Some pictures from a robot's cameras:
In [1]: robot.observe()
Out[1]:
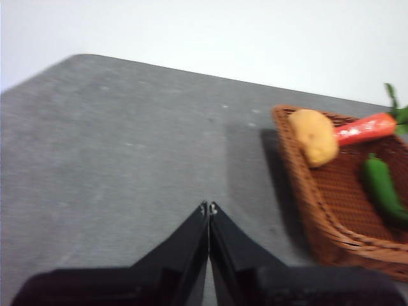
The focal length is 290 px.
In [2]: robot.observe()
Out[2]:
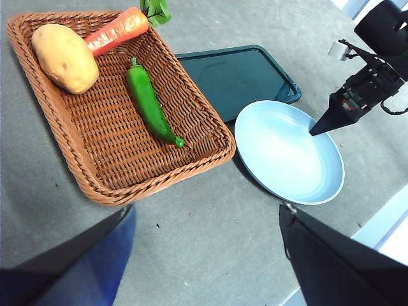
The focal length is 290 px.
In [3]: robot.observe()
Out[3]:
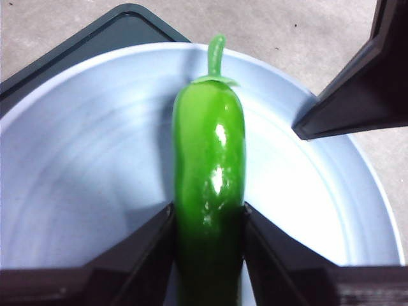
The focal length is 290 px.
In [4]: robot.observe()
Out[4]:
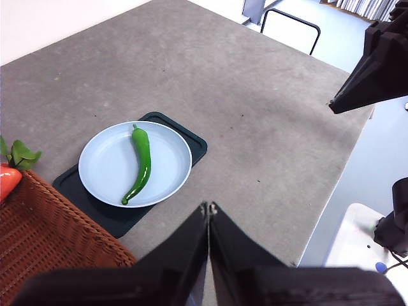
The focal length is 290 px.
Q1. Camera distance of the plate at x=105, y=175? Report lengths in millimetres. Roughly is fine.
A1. 534

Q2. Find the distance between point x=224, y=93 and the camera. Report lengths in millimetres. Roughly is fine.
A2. 732

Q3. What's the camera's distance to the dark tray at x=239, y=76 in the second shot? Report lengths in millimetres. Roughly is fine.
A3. 560

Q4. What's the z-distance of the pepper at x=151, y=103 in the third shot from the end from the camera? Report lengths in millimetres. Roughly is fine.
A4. 393

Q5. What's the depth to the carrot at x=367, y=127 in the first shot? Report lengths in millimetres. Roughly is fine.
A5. 425

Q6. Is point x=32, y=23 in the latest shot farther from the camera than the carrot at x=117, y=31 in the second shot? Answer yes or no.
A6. Yes.

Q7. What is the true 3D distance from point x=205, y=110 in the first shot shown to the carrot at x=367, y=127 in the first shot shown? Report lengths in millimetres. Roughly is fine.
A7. 266

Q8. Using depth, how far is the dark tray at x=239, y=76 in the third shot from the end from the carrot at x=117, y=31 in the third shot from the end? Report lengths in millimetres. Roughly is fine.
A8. 241

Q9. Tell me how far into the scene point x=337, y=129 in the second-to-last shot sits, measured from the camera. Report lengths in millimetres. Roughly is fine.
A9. 144

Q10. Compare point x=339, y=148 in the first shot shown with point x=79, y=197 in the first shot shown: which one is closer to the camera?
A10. point x=79, y=197 in the first shot shown

